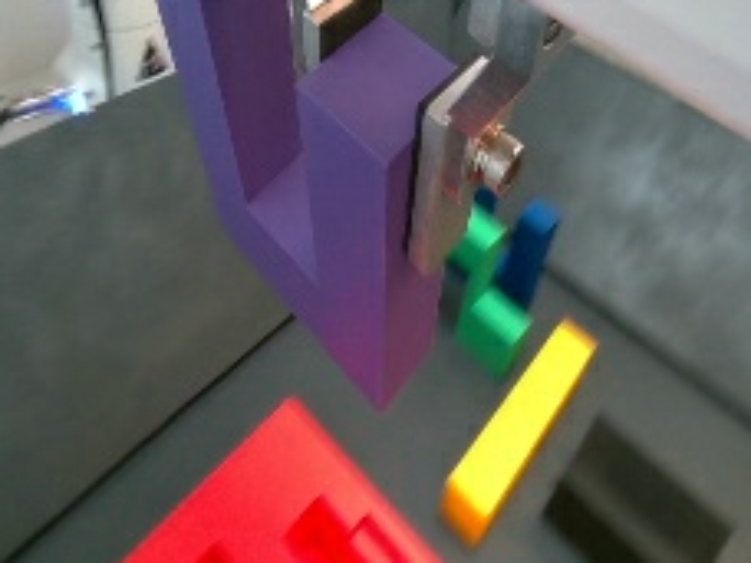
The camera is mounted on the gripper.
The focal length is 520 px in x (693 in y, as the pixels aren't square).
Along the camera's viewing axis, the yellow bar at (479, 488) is 41 cm out.
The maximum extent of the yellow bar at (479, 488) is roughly 21 cm.
